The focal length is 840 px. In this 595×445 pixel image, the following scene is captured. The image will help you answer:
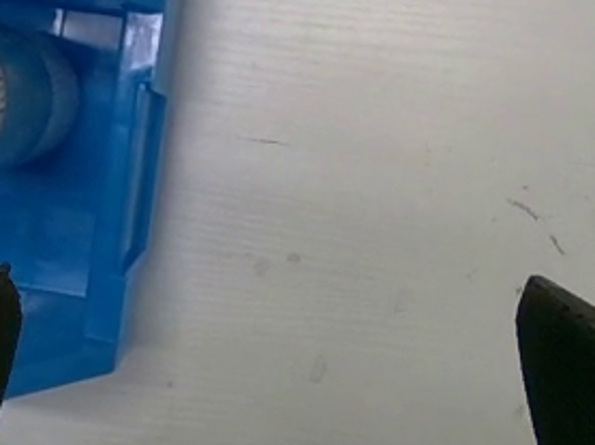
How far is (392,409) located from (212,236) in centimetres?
11.4

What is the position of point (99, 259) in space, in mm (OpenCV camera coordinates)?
(-78, 15, 330)

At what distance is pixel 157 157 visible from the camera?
0.35 meters

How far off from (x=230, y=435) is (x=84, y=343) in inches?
3.96

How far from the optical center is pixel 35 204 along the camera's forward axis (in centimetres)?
37.3

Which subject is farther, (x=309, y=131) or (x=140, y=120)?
(x=309, y=131)

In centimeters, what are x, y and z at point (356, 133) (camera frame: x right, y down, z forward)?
(2.6, -3.9, 36.7)

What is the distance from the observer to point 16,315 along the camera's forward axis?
15.2 centimetres

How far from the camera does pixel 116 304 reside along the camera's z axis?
0.33m

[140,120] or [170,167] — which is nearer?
[140,120]

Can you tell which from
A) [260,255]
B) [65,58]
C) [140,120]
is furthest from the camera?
[260,255]

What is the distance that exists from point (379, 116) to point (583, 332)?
25.7 cm

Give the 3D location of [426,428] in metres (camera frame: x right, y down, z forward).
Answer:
(0.059, 0.094, 0.385)

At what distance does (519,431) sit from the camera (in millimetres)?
384

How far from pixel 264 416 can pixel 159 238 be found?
0.09 m

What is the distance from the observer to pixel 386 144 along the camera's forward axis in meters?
0.37

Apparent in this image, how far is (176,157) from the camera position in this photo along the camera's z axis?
371 millimetres

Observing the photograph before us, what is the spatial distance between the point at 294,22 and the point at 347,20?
0.02m

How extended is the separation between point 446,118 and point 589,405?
0.26 metres

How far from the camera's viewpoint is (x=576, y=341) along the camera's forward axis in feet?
0.39

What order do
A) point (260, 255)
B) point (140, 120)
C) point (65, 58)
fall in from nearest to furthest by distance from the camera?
point (140, 120)
point (65, 58)
point (260, 255)

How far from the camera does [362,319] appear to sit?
379 mm
